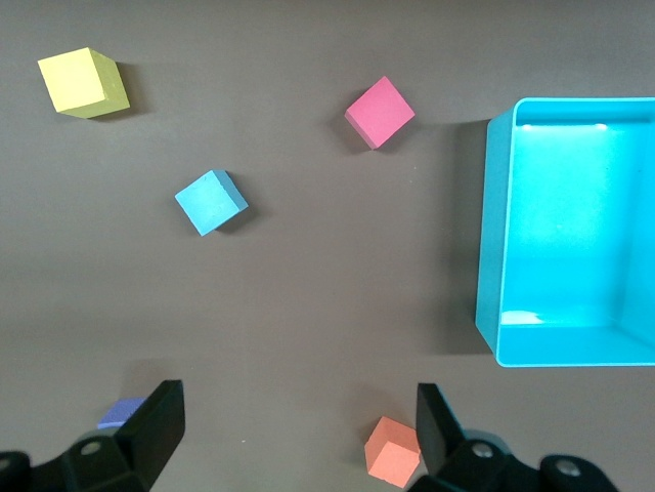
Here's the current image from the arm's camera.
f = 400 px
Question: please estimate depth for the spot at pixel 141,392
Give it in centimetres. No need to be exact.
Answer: approximately 61 cm

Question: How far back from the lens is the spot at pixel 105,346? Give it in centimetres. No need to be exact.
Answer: approximately 60 cm

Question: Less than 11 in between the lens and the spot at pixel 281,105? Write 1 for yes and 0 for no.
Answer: 0

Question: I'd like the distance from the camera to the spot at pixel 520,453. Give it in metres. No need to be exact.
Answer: approximately 0.63 m

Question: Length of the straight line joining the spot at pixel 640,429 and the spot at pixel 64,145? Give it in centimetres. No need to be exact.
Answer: approximately 96 cm

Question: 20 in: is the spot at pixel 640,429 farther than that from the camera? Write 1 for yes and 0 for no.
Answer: 1

